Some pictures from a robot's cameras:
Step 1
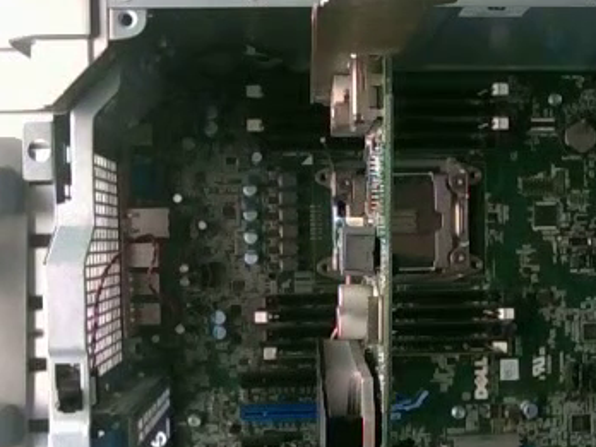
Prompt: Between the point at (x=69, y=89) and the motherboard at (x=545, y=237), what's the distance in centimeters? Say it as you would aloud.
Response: Twenty-nine centimetres

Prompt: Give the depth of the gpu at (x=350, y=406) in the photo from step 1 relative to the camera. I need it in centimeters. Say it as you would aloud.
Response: Fourteen centimetres

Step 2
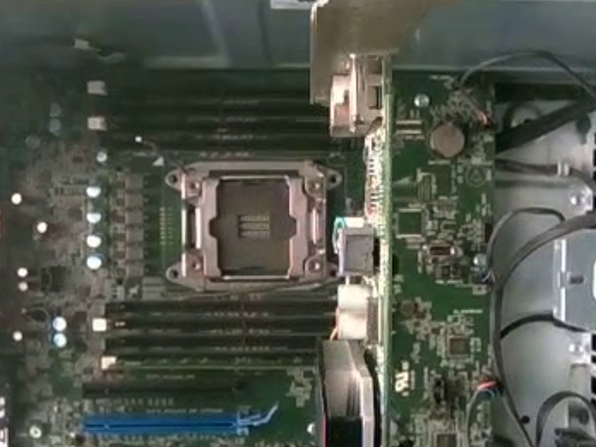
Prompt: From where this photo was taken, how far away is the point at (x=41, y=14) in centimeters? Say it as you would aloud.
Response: Thirty centimetres

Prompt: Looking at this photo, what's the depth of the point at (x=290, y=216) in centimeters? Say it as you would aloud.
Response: Forty centimetres

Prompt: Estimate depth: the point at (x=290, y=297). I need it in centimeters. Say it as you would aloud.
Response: Thirty-nine centimetres

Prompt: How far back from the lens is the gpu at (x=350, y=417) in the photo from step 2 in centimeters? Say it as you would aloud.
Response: Thirteen centimetres

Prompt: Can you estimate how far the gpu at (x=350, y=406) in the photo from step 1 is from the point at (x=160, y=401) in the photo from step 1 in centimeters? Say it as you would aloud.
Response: Twenty-six centimetres

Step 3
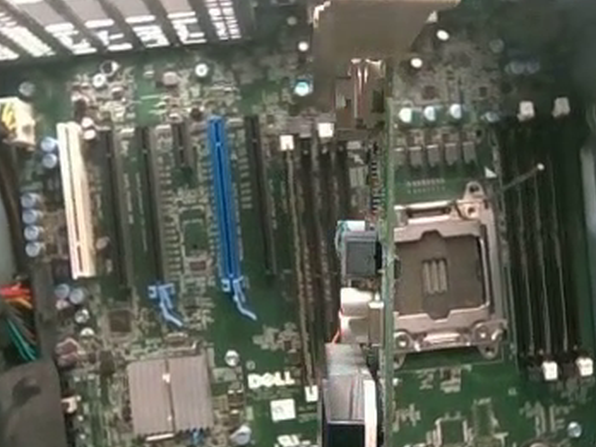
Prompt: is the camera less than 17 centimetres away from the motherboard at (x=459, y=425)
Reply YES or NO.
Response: NO

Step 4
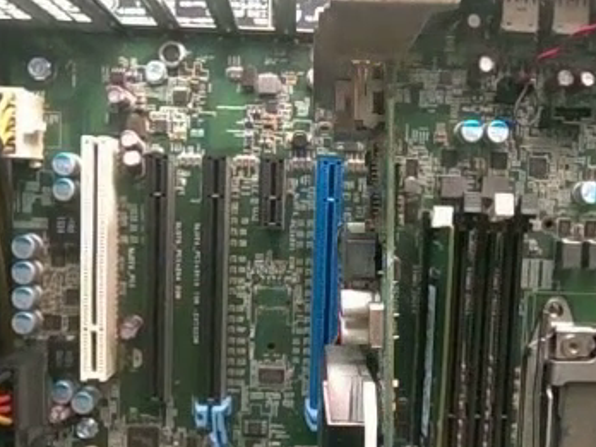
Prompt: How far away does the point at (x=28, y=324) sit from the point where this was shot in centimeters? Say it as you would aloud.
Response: Twenty-four centimetres

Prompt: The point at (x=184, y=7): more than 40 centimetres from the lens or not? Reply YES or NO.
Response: NO

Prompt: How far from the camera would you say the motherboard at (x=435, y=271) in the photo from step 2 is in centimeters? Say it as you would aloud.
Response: Forty centimetres

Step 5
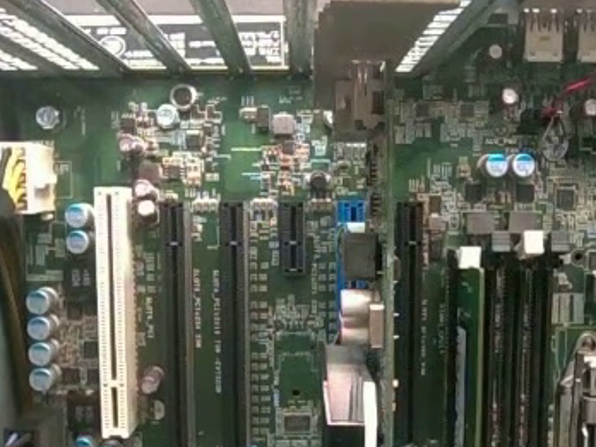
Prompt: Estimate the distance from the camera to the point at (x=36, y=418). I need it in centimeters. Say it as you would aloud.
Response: Twenty-three centimetres

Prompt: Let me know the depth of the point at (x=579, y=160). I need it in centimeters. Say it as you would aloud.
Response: Twenty-four centimetres

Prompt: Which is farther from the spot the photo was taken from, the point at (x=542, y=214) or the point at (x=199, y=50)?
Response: The point at (x=542, y=214)

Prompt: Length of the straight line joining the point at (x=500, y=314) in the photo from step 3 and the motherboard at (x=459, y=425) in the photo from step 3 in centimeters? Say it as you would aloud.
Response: Seven centimetres

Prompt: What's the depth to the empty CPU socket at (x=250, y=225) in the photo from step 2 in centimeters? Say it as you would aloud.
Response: Forty centimetres

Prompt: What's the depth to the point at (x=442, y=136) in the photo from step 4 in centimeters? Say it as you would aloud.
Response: Twenty-five centimetres

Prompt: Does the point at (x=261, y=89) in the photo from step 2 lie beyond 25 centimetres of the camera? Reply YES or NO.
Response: YES

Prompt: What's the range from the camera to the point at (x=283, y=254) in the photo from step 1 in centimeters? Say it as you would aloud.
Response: Forty-one centimetres

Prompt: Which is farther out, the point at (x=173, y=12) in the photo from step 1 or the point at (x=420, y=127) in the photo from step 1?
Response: The point at (x=420, y=127) in the photo from step 1

